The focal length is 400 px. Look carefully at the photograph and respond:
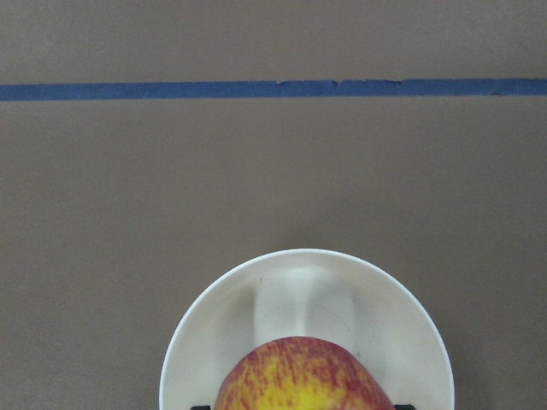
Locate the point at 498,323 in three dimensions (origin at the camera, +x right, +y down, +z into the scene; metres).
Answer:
(0.119, 0.062, 0.209)

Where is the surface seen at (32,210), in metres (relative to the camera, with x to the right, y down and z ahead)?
(-0.136, 0.002, 0.223)

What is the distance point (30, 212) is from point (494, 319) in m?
0.260

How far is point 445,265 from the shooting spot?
21.2 centimetres

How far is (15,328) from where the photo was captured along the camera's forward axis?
219 mm

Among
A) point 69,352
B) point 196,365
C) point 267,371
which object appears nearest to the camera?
point 267,371

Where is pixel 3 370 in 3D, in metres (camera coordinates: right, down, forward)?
(-0.149, 0.090, 0.217)

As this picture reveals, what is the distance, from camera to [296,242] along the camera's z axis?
21.6 centimetres

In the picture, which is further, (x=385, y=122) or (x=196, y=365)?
(x=385, y=122)

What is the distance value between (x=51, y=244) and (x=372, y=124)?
0.624 ft

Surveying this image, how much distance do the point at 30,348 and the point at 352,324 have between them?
0.176 m

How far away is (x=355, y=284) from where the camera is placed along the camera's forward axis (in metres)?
0.195

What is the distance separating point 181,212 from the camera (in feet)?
0.720

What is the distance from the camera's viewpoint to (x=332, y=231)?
0.707ft

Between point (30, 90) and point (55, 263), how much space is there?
10.0 cm

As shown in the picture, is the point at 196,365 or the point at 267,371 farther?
the point at 196,365

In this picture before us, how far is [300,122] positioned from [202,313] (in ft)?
0.373

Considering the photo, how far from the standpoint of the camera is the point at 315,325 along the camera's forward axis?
20.5cm

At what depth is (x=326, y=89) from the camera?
221 millimetres

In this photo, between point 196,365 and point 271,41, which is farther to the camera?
point 271,41

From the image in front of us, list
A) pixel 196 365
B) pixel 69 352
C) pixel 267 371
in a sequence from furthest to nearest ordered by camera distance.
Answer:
pixel 69 352 → pixel 196 365 → pixel 267 371

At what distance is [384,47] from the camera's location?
221mm

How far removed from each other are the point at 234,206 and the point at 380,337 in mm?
102
